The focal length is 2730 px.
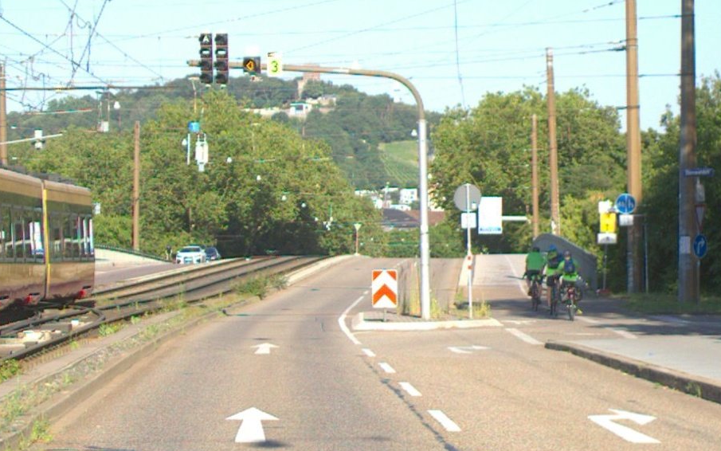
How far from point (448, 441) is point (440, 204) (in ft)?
120

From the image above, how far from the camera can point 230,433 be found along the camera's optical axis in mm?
22808

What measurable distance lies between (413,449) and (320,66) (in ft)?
124

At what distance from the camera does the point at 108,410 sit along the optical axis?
1023 inches

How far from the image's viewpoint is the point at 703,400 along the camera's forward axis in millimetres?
28635

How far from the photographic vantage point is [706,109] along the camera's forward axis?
71443mm

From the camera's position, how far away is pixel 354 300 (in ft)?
186

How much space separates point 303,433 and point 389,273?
110 ft

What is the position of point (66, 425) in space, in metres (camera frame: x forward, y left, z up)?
(22.57, 2.44, -1.65)

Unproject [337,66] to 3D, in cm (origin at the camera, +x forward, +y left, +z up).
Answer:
(5843, 49, 338)

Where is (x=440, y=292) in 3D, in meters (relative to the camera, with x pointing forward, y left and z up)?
(62.26, -1.81, -1.51)

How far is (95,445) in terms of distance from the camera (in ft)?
71.1

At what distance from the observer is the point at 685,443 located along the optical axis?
863 inches

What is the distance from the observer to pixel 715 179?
71362mm

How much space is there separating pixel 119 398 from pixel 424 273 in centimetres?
2862

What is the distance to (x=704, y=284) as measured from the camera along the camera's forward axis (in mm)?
71217

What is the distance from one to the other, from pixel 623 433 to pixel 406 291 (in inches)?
1313
